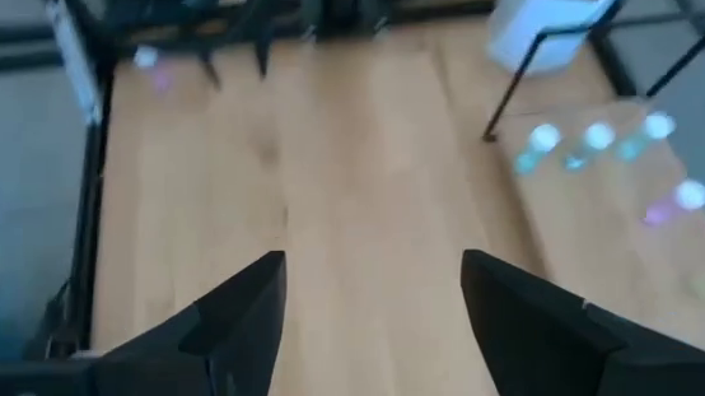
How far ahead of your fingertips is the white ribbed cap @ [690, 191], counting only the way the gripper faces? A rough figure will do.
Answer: Estimated 0.28 m.
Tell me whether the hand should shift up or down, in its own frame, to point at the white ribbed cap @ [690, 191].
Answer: It's down.
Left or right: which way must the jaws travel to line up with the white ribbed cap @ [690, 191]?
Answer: That's right.
